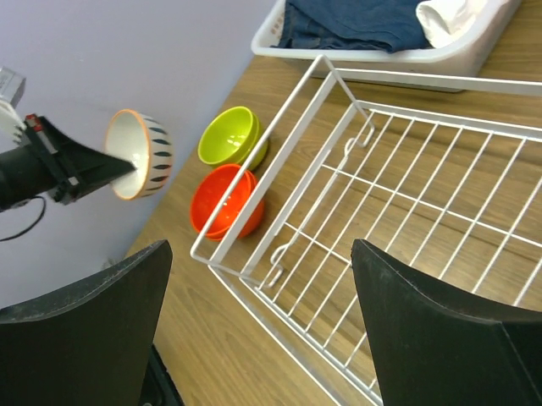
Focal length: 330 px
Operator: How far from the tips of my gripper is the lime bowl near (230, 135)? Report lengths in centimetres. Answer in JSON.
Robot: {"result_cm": 44.7}
